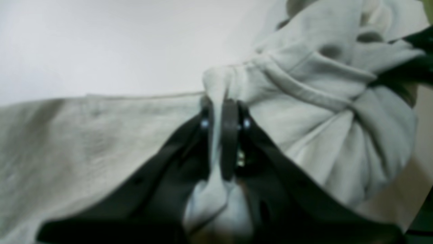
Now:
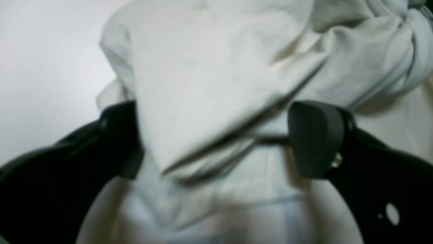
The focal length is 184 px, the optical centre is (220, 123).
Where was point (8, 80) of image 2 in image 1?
out of view
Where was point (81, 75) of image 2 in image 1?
out of view
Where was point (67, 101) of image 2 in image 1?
out of view
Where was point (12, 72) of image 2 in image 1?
out of view
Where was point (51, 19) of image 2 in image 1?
out of view
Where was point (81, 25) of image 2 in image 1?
out of view
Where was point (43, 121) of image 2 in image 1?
out of view
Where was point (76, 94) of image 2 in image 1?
out of view
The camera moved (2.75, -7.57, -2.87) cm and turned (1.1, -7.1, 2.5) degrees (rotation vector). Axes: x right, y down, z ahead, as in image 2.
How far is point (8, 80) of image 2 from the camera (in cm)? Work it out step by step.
Match in image 1: out of view, so can't triangulate
Depth by eye ≈ 10.5 cm
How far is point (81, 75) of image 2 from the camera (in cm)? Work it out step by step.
Match in image 1: out of view, so can't triangulate
Depth by eye ≈ 11.5 cm
